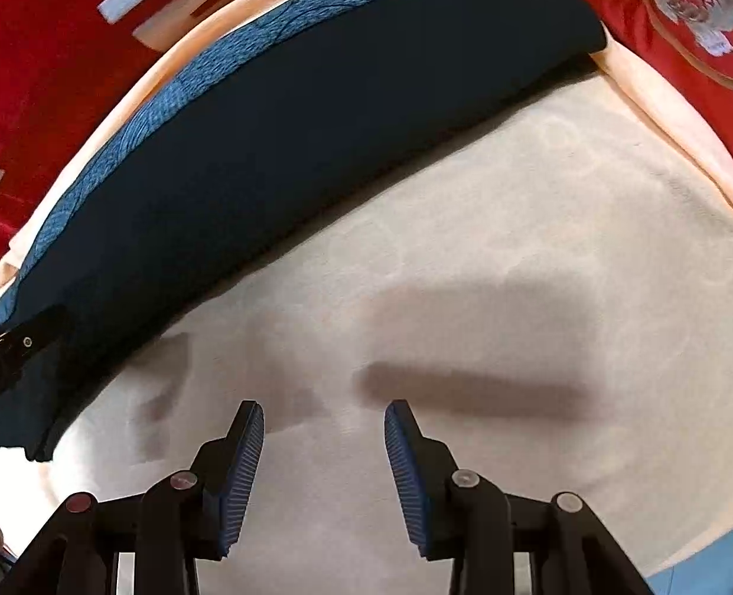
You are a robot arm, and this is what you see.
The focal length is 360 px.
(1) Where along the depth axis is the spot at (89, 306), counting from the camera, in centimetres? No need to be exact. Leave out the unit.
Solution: 18
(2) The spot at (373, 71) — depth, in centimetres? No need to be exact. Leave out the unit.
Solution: 16
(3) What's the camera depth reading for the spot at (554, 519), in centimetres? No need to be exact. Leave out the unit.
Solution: 6
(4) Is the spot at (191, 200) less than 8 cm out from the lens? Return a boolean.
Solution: false
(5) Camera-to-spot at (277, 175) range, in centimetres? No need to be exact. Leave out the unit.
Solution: 17
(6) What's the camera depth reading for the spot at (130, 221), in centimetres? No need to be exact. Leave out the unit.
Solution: 17
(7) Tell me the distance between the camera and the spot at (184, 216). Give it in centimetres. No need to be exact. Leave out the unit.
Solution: 18
